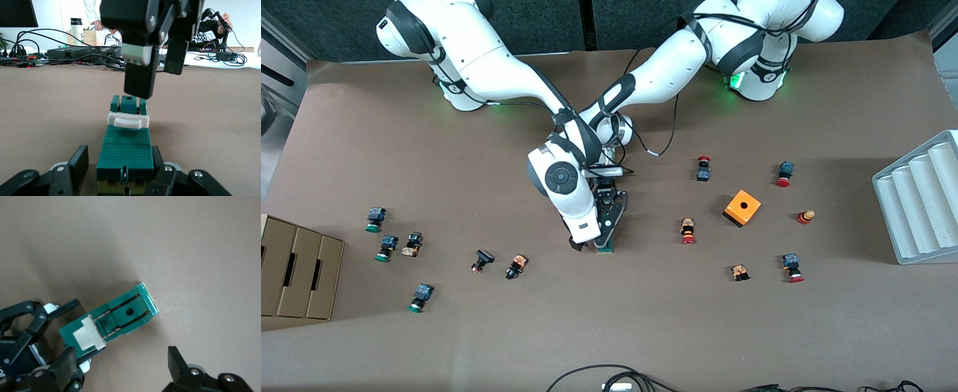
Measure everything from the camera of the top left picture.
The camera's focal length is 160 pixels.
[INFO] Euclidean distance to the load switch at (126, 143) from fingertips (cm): 3
